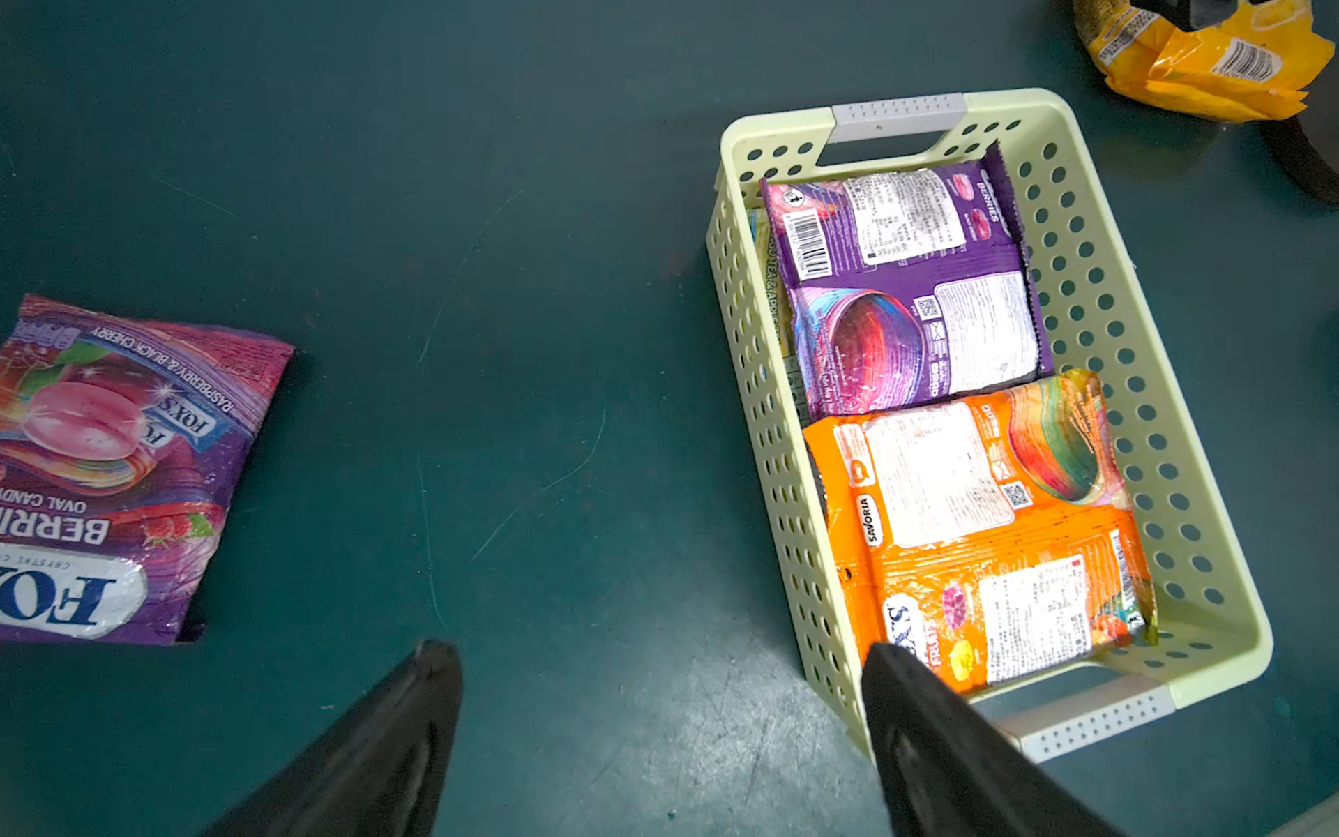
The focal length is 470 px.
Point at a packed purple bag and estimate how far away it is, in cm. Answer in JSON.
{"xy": [907, 289], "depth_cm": 24.6}
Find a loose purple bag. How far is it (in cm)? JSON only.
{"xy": [107, 471], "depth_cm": 21.9}
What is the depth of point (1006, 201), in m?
0.264
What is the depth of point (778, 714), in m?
0.263
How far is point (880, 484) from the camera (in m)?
0.225
